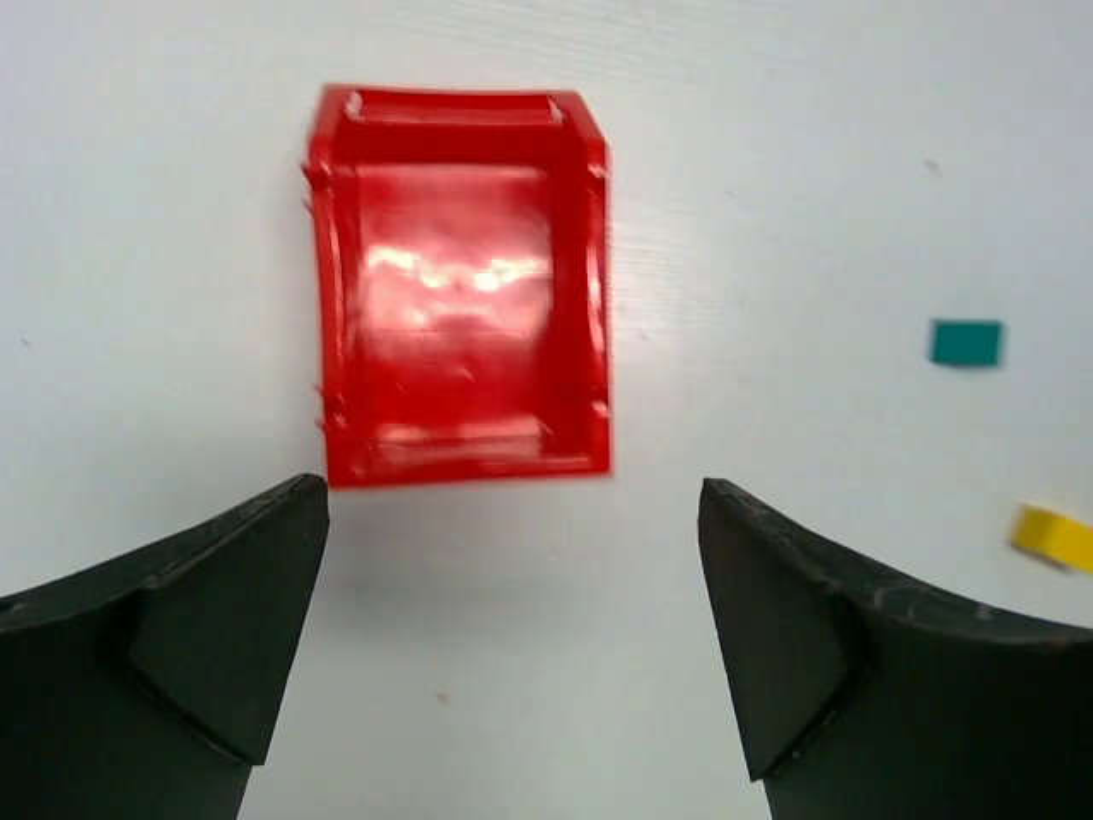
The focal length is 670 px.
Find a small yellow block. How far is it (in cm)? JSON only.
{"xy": [1046, 533], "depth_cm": 39.3}
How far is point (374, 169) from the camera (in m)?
0.33
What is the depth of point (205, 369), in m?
0.33
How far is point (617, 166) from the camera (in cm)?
35.8
